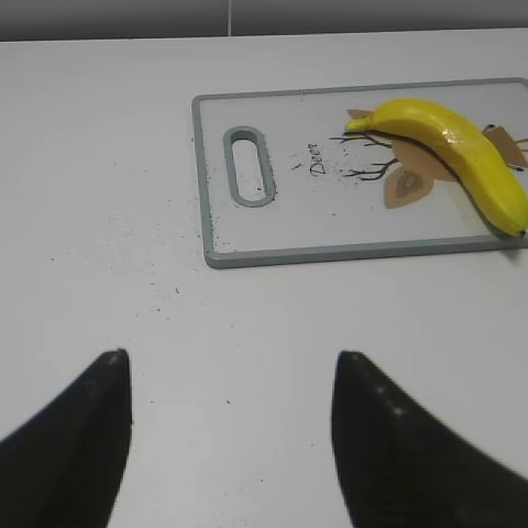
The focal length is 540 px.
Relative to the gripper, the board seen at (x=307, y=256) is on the right.
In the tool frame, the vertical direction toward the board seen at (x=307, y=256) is down.
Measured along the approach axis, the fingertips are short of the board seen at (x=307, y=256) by 12.0 in.
